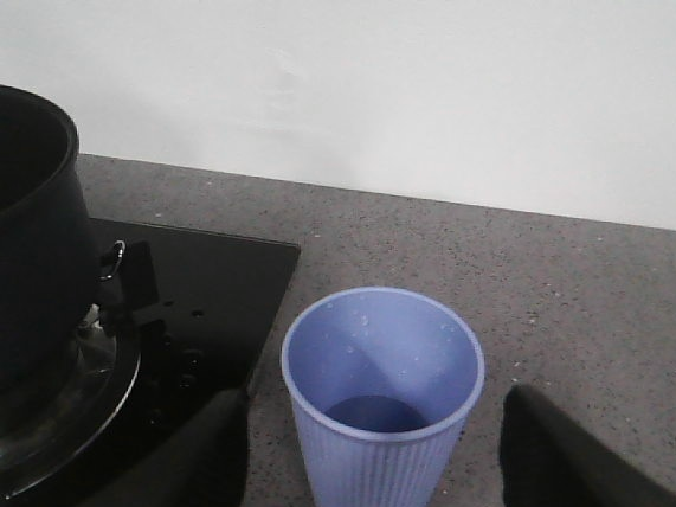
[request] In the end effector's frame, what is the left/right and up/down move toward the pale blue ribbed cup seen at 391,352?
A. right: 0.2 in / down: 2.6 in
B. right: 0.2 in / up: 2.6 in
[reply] A
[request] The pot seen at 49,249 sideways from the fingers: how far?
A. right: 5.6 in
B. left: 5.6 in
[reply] B
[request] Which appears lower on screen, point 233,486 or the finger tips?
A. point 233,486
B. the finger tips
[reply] A
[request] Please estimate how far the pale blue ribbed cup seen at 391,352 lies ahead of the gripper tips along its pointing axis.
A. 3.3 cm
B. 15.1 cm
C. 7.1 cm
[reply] B
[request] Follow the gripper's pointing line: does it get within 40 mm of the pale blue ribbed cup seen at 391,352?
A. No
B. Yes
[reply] A
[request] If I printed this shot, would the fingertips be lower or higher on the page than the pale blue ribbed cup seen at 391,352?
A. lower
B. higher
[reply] A
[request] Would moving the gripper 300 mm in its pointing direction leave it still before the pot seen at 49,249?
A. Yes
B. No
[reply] B
